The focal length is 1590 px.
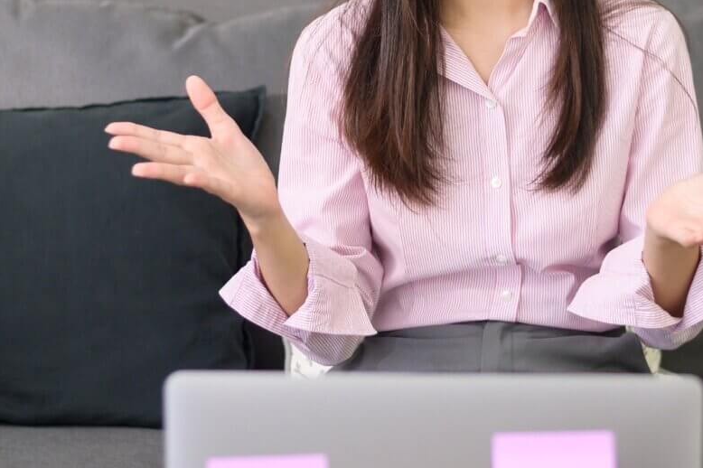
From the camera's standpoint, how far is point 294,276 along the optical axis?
4.69ft

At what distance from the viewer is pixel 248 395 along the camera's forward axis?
0.82 meters

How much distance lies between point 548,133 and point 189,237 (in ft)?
1.41

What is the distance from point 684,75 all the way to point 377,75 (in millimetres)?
315

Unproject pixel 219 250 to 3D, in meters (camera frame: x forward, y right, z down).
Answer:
(1.75, -0.14, 0.02)

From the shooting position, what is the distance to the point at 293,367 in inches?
66.4

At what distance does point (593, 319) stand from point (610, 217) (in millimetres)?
119

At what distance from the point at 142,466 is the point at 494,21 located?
559 mm

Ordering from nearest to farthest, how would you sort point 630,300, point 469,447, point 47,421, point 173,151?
point 469,447 → point 173,151 → point 630,300 → point 47,421

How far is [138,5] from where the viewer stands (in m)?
1.98

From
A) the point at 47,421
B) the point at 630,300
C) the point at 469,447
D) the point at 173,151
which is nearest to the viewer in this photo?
the point at 469,447

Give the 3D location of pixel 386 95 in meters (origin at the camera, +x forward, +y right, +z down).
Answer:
(1.53, 0.03, -0.13)

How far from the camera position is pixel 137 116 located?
5.87 feet

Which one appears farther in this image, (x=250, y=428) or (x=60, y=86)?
(x=60, y=86)

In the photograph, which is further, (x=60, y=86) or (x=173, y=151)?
(x=60, y=86)

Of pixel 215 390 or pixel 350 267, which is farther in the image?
pixel 350 267

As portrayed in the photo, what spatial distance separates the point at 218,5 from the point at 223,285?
0.51m

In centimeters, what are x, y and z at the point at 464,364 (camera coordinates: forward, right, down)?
(150, 11, 12)

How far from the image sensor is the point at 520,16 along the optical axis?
1.59 meters

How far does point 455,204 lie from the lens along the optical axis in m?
1.54

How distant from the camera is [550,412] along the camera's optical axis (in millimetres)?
818

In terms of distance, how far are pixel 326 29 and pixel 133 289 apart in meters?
0.35

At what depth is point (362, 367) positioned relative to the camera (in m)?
1.52
